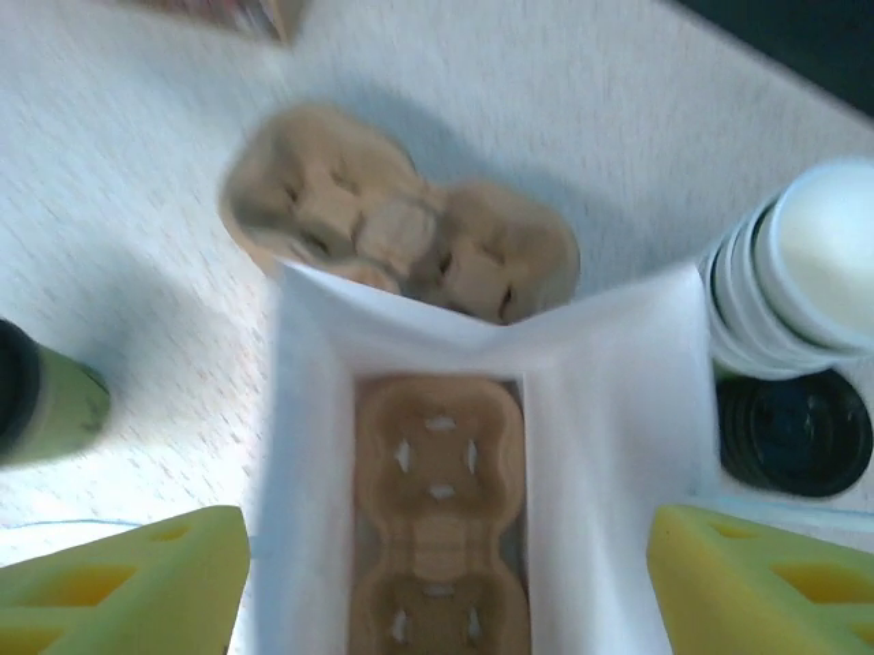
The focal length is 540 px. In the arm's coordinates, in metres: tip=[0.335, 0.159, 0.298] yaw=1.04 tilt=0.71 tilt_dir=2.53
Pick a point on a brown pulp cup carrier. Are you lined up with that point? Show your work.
Brown pulp cup carrier: at (322, 194)
Spot straight below the gripper: (418, 484)
Gap right in the image ~ -0.065 m
Gap up in the image ~ 0.189 m
Image right, in the arm's axes = (cos(yaw), sin(yaw)) = (cos(1.04), sin(1.04)) = (0.506, 0.862)
Image up, in the arm's axes = (-sin(yaw), cos(yaw)) = (-0.862, 0.506)
Move = gap right * image right + gap up * image up = -0.065 * (0.506, 0.862) + 0.189 * (-0.862, 0.506) = (-0.196, 0.040) m
Goal = tip + move = (0.335, 0.159) + (-0.196, 0.040) = (0.139, 0.199) m
Length of the move = sqrt((-0.196)**2 + 0.040**2) = 0.200 m
Lined up (within 0.02 m)? 0.200 >= 0.02, so no
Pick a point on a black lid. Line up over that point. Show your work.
Black lid: at (19, 355)
Spot straight below the gripper: (418, 484)
Gap right in the image ~ -0.205 m
Gap up in the image ~ 0.069 m
Image right, in the arm's axes = (cos(yaw), sin(yaw)) = (cos(1.04), sin(1.04)) = (0.506, 0.862)
Image up, in the arm's axes = (-sin(yaw), cos(yaw)) = (-0.862, 0.506)
Move = gap right * image right + gap up * image up = -0.205 * (0.506, 0.862) + 0.069 * (-0.862, 0.506) = (-0.163, -0.142) m
Goal = tip + move = (0.335, 0.159) + (-0.163, -0.142) = (0.172, 0.017) m
Length of the move = sqrt((-0.163)**2 + (-0.142)**2) = 0.216 m
Lined up already (within 0.02 m)? 0.216 >= 0.02, so no
